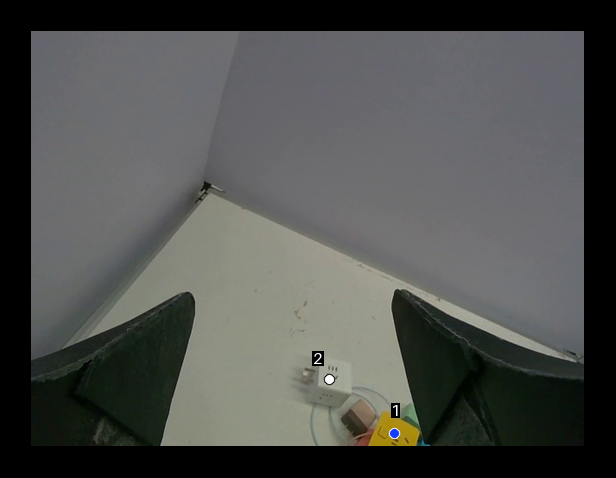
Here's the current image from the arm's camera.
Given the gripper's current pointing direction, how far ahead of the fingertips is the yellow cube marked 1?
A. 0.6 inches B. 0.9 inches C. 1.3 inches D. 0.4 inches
C
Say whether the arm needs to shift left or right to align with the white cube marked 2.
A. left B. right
B
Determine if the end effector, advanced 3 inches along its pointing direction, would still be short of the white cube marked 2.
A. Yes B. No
A
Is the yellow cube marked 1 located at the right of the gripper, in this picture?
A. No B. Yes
B
